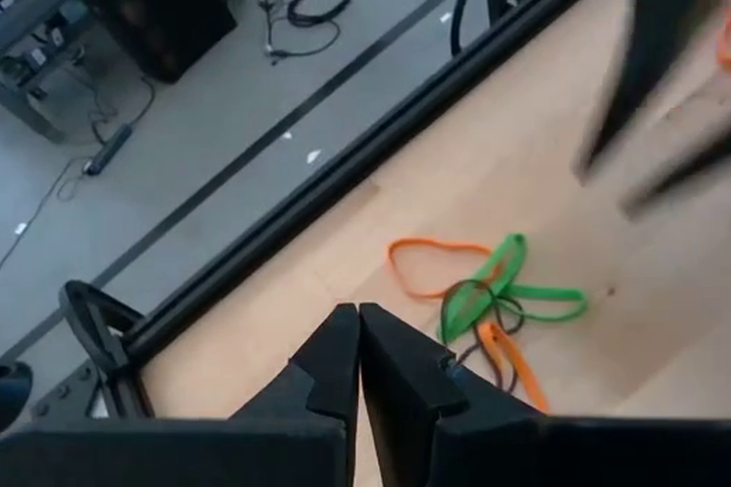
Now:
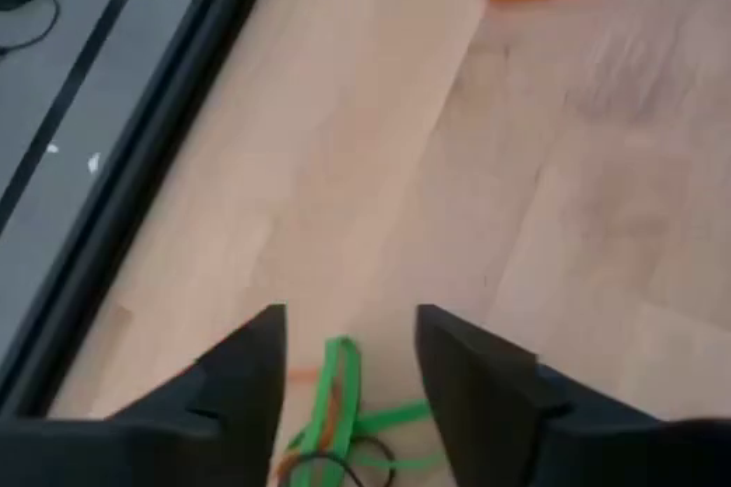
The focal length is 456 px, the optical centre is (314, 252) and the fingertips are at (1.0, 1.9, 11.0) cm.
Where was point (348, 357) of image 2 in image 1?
[517, 248]
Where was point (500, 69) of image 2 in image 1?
[711, 111]
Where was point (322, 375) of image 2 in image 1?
[495, 252]
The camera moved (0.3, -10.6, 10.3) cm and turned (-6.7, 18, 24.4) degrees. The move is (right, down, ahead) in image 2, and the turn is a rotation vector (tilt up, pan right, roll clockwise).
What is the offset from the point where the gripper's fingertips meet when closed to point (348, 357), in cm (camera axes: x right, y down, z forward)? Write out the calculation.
Match in image 1: (517, 248)
Lens distortion: small
Without the rotation = (517, 248) rotated by (6.7, -18, -24.4) degrees = (339, 148)
Parallax in y = 148 − 357 = -209 px
Pixels from centre = 148 − 252 = -104 px
Depth = (focal length × move down − pixels from centre × move ahead) ÷ parallax = (456 × (-10.6) − (-104) × 10.3) ÷ (-209) = (-4833.6 − (-1071.2)) ÷ (-209) = -3762.4 ÷ (-209) = 18.0 cm
Right of the camera = (x − centre x) × depth ÷ focal length = (348 − 314) × 18.0 ÷ 456 = 1.3 cm
Down from the camera = (y − centre y) × depth ÷ focal length = (357 − 252) × 18.0 ÷ 456 = 4.1 cm
From the fingertips = (right, down, depth) − fingertips = (1.3, 4.1, 18.0) − (1.0, 1.9, 11.0) = (0.3, 2.2, 7.0) cm
Would closing now pinch that exact spot? no
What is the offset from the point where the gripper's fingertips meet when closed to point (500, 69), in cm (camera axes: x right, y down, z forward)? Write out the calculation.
Match in image 1: (711, 111)
Lens distortion: small
Without the rotation = (711, 111) rotated by (6.7, -18, -24.4) degrees = (439, -28)
Parallax in y = -28 − 69 = -97 px
Pixels from centre = -28 − 252 = -280 px
Depth = (focal length × move down − pixels from centre × move ahead) ÷ parallax = (456 × (-10.6) − (-280) × 10.3) ÷ (-97) = (-4833.6 − (-2884)) ÷ (-97) = -1949.6 ÷ (-97) = 20.1 cm
Right of the camera ≈ 8.3 cm
Down from the camera ≈ -8.2 cm
From the fingertips = (right, down, depth) − fingertips = (8.3, -8.2, 20.1) − (1.0, 1.9, 11.0) = (7.3, -10.1, 9.1) cm
Would closing now pinch that exact spot? no
